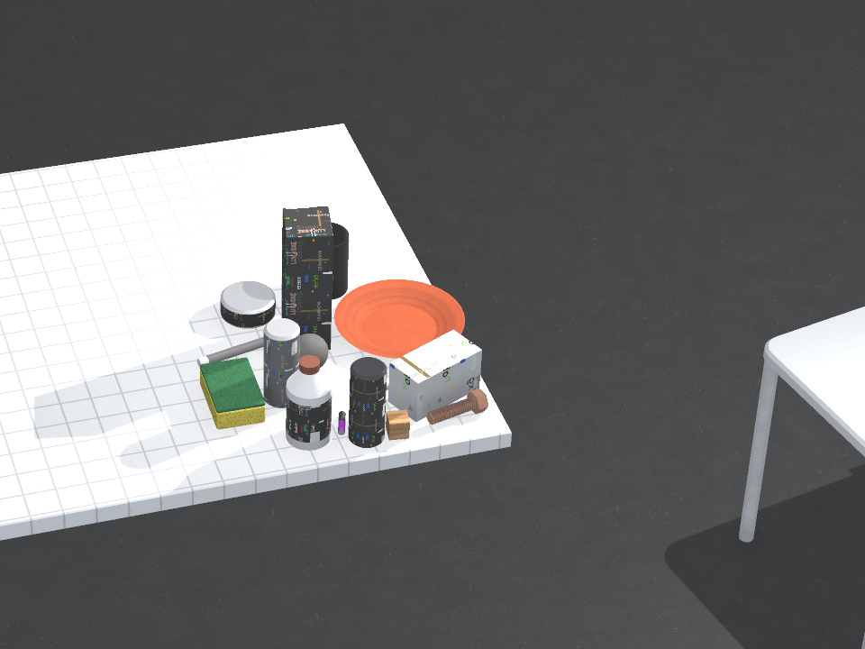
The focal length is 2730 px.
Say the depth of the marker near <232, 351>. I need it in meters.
4.12 metres

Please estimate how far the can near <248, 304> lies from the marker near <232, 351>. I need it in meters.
0.10 metres

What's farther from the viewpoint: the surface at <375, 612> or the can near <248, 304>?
the surface at <375, 612>

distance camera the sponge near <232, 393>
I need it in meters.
4.00 metres

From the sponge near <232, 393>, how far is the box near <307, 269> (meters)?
0.22 metres

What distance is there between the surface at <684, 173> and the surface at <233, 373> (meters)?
2.34 metres

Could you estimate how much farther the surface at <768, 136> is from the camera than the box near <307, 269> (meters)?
2.25 metres

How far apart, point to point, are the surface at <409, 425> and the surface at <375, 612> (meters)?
1.08 metres

